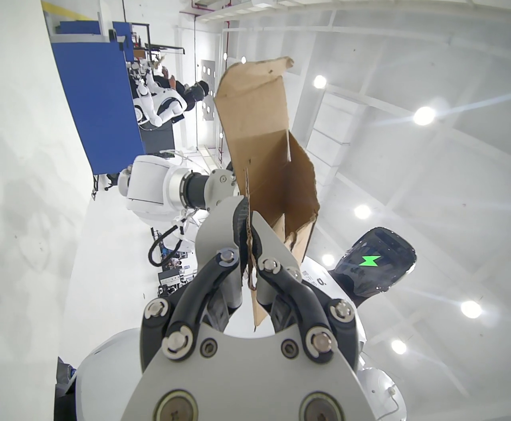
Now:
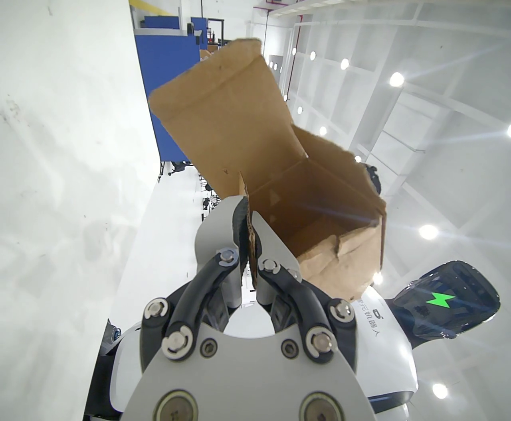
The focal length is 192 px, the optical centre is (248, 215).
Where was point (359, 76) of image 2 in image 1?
[288, 80]
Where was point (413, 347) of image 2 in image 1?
[357, 305]
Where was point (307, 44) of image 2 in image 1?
[237, 49]
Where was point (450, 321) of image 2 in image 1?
[381, 277]
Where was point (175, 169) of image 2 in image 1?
[112, 182]
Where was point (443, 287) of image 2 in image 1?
[370, 251]
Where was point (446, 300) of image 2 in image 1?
[374, 260]
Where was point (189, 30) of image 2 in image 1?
[111, 36]
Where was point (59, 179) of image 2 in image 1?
out of view
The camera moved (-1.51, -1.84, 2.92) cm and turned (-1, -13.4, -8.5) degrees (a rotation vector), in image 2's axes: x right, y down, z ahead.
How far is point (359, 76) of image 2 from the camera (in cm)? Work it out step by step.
Match in image 1: (288, 80)
Lens distortion: too large to triangulate
Estimated depth: about 427.5 cm
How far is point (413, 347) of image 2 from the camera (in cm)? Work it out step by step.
Match in image 1: (357, 305)
Lens distortion: too large to triangulate
Estimated depth: about 45.8 cm
